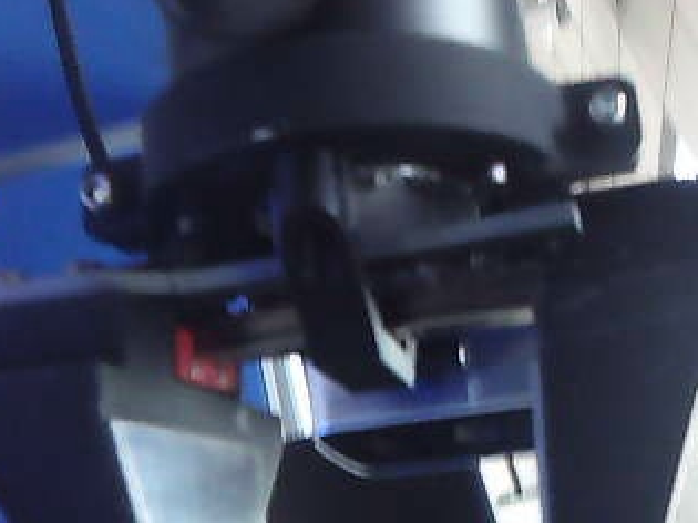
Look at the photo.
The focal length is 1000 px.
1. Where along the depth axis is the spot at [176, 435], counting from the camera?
~13.9 centimetres.
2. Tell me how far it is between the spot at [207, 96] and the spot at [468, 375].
~9.2 centimetres.
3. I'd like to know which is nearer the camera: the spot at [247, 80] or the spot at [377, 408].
The spot at [247, 80].
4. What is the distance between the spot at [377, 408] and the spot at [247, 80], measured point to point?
~9.8 centimetres.
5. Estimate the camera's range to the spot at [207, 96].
~13.7 centimetres.
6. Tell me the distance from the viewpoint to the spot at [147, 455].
~13.2 centimetres.
